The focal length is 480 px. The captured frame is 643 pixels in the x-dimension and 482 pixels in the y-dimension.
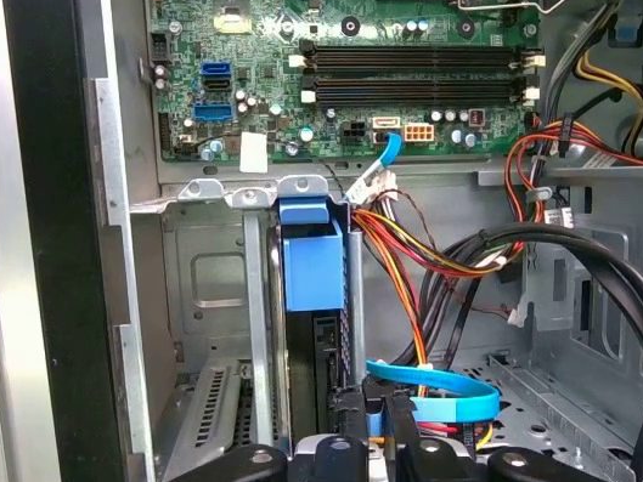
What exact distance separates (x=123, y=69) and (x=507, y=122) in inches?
9.44

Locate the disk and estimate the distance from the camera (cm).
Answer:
[314, 306], 17.5 cm

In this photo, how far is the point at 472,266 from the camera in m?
0.282

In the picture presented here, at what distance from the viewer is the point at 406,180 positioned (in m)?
0.332

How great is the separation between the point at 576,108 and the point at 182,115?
272 millimetres

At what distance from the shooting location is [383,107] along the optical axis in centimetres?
31.0

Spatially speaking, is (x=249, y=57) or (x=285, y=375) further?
(x=249, y=57)

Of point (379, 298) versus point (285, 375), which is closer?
point (285, 375)

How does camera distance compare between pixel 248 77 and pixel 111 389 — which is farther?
pixel 248 77

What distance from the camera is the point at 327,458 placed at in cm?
10.9

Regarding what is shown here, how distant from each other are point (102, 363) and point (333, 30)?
24.0 cm

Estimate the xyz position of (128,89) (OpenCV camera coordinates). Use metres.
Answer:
(-0.098, -0.077, 0.245)

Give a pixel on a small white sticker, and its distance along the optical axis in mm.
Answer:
[252,151], 250 mm

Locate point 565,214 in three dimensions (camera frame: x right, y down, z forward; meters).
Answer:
(0.150, -0.016, 0.290)

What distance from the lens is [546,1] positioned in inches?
11.84

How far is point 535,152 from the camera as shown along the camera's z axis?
0.321 metres

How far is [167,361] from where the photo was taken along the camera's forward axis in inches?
11.58

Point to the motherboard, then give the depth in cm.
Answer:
[349,52], 30.0 cm

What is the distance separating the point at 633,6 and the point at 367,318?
0.917 feet

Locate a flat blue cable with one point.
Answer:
[468, 408]

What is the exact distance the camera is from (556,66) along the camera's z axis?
1.076 feet
